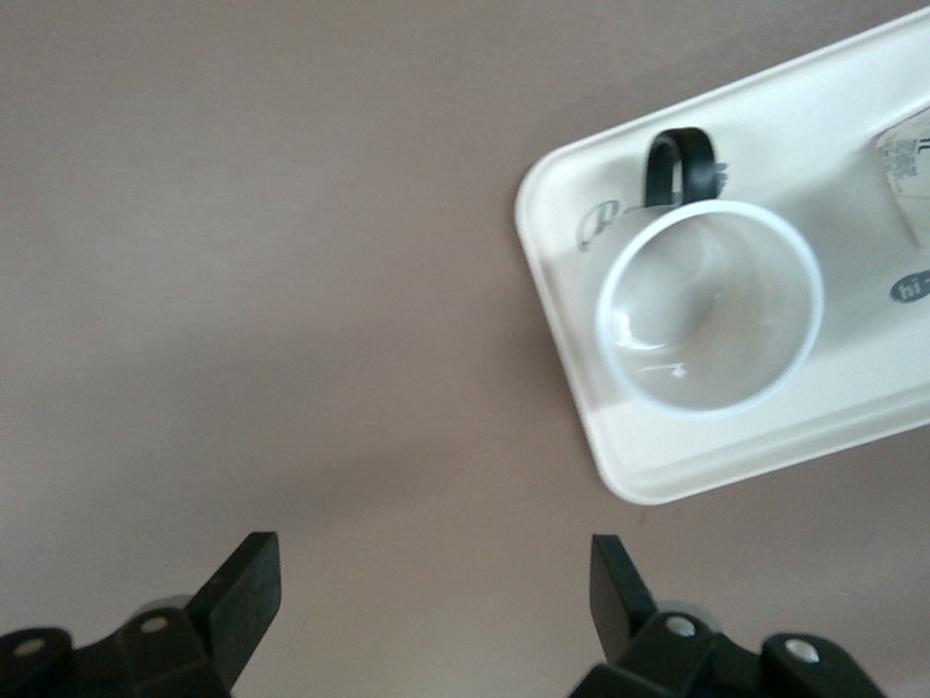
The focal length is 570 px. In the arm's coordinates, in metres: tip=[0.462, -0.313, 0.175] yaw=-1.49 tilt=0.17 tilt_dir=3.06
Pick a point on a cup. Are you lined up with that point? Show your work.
Cup: pixel (711, 309)
Going straight down, the gripper lands at: (460, 380)
Gap right in the picture ≈ 0.144 m
Gap up in the picture ≈ 0.044 m
Picture right, in the arm's axes = (cos(yaw), sin(yaw)) = (cos(-1.49), sin(-1.49)) = (0.081, -0.997)
Picture up, in the arm's axes = (-sin(yaw), cos(yaw)) = (0.997, 0.081)
Move = gap right × picture right + gap up × picture up = 0.144 × (0.081, -0.997) + 0.044 × (0.997, 0.081) = (0.056, -0.140) m
Goal = tip + move = (0.462, -0.313) + (0.056, -0.140) = (0.518, -0.453) m
Distance to move = √(0.056² + (-0.140)²) = 0.151 m
Lined up (within 0.02 m)? 0.151 ≥ 0.02, so no
